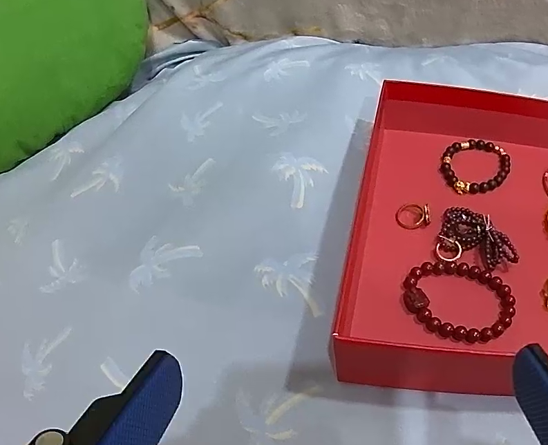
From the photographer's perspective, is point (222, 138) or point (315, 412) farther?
point (222, 138)

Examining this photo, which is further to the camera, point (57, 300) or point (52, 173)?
point (52, 173)

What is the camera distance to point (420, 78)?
398mm

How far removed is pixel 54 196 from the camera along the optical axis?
1.153 ft

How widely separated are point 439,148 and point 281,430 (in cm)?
25.4

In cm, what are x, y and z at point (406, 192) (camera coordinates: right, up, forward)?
(9.7, 2.2, 30.1)

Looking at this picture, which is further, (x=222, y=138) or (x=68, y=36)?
(x=68, y=36)

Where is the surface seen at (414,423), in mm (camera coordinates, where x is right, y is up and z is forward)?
(66, -100, 185)

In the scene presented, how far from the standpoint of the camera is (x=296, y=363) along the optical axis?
0.219 m

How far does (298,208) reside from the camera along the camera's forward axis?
30.0 centimetres

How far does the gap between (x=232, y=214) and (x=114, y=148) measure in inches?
6.23

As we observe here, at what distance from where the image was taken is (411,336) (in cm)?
21.8

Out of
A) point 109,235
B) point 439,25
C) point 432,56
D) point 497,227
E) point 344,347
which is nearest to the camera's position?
point 344,347

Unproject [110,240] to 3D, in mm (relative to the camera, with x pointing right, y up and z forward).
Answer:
(-123, -13, 302)

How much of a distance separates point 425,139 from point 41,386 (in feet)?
1.144

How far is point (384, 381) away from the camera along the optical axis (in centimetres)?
19.3

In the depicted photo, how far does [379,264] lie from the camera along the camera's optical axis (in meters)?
0.257

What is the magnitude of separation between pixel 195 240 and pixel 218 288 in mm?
45

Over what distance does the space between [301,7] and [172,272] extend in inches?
15.06

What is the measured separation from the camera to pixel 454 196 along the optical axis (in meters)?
0.292

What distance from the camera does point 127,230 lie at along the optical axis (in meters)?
0.306

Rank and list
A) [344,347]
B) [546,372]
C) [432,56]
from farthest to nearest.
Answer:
1. [432,56]
2. [344,347]
3. [546,372]

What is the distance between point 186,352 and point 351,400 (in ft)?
0.314
